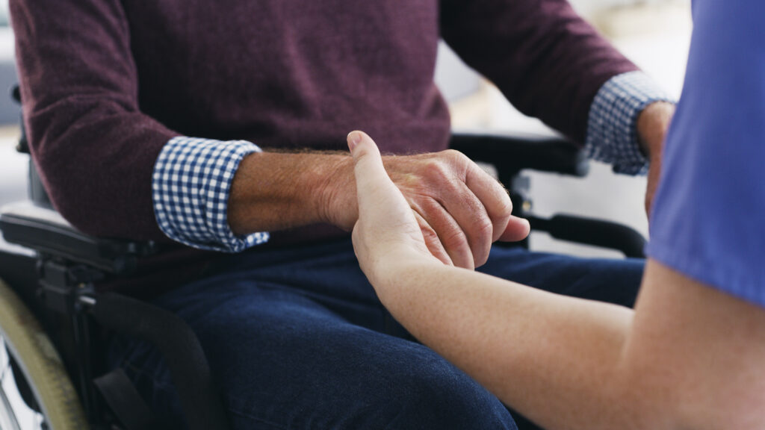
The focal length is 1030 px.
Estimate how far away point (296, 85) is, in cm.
111.2
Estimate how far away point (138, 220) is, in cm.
96.1
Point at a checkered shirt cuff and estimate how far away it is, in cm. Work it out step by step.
Pixel: (199, 192)
Edges: (188, 137), (211, 249)
Apparent span = sqrt((211 - 188)**2 + (249 - 137)**2) = 114 px
Real span ~ 10.5 cm
Distance from the camera = focal length * real span / apparent span = 1030 * 10.5 / 114 = 94.9 cm
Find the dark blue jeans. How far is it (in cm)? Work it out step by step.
Pixel: (340, 343)
Edges: (110, 359), (630, 305)
Apparent span = sqrt((630 - 110)**2 + (359 - 305)**2) = 523 px
Real span ~ 47.5 cm
Distance from the camera = focal length * real span / apparent span = 1030 * 47.5 / 523 = 93.5 cm
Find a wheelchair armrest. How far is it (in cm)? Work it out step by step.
Pixel: (522, 152)
Edges: (449, 143), (588, 163)
Apparent span = sqrt((588 - 449)**2 + (163 - 143)**2) = 140 px
Real span ~ 16.9 cm
Distance from the camera = focal length * real span / apparent span = 1030 * 16.9 / 140 = 124.3 cm
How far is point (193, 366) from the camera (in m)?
0.884
